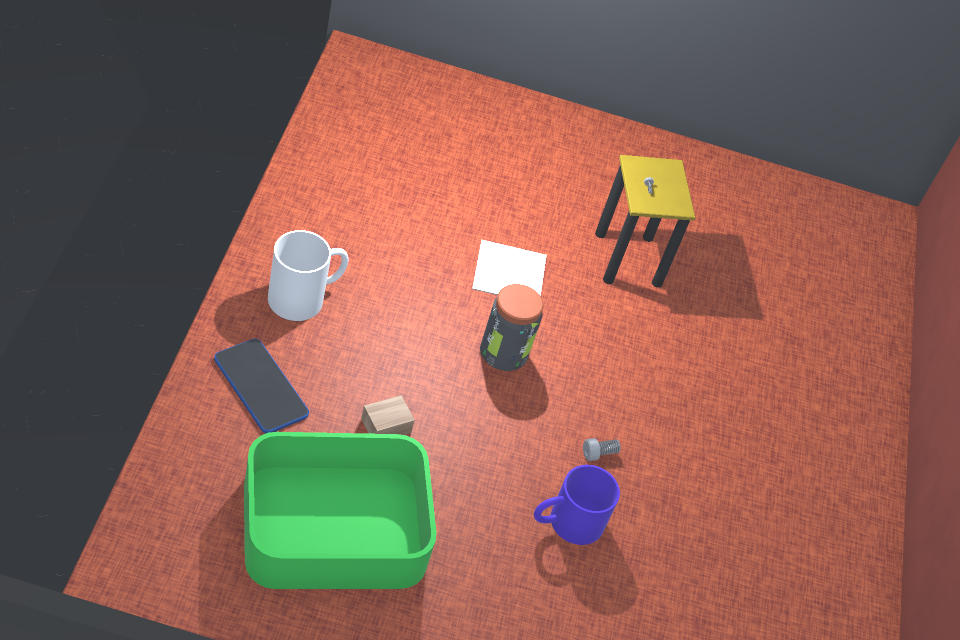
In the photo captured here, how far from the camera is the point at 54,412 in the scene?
3.089 metres

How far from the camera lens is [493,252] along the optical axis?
236.1 centimetres

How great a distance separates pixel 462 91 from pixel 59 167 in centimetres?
132.7

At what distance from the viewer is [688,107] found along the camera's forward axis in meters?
2.583

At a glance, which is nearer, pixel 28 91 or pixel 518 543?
pixel 518 543

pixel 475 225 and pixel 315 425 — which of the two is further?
pixel 475 225

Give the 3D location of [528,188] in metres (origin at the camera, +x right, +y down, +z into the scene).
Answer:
(0.079, -0.215, 2.471)

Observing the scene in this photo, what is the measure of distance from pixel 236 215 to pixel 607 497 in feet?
5.652

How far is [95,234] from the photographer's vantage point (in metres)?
3.412

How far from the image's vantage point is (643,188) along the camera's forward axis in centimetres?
227.7

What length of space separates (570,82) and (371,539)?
3.200 ft

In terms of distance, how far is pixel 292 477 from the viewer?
2024 millimetres

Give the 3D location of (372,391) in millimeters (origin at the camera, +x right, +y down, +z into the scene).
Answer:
(-152, 101, 2145)

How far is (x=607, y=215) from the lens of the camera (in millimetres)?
2391

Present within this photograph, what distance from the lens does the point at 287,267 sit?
6.958 feet

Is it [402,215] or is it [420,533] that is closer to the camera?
[420,533]

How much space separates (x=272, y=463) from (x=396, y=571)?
23.8 centimetres
